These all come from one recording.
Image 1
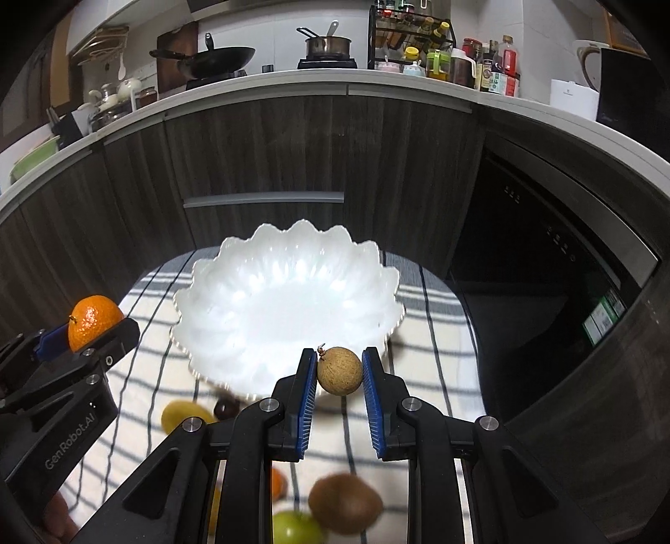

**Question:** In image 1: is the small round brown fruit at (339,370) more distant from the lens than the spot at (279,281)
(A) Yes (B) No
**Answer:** B

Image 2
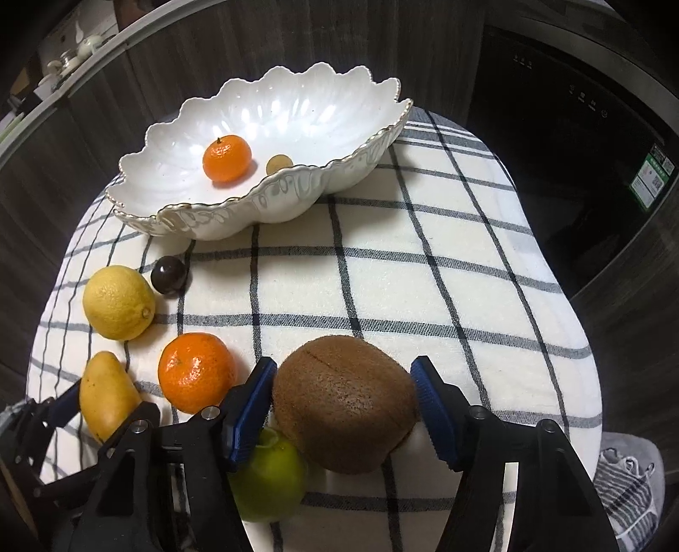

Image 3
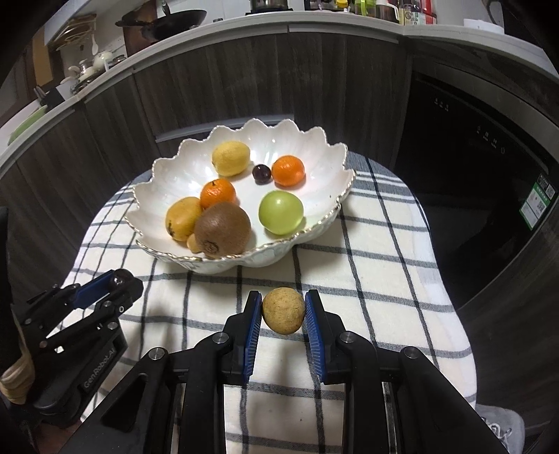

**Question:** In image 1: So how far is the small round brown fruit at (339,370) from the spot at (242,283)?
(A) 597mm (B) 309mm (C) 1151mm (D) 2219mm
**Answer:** B

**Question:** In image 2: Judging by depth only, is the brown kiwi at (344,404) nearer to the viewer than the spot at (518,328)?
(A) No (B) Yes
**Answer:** B

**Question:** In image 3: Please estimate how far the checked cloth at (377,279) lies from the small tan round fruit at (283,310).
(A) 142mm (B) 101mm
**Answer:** A

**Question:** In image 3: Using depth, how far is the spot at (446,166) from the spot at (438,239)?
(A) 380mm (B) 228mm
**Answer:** B

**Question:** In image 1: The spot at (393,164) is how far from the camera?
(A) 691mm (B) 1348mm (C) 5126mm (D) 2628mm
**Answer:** A

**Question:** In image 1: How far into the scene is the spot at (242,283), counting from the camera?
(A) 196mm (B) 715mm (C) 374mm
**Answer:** C

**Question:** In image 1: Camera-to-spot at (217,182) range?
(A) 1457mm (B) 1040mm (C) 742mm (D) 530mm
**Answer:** C

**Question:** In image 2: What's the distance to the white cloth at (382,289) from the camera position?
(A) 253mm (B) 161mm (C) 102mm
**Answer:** B

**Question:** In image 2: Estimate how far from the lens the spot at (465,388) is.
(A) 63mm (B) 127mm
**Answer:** B

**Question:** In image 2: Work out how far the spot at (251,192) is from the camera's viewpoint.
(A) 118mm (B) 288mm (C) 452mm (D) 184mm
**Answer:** A

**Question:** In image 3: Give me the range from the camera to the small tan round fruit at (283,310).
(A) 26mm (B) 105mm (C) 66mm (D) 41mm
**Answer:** B

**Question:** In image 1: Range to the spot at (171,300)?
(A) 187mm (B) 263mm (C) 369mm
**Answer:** C

